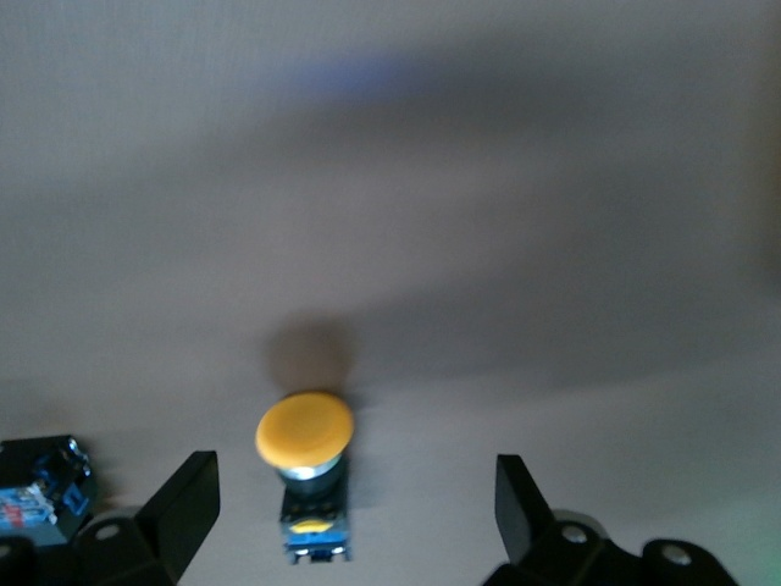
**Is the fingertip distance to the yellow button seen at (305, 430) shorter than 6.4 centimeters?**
yes

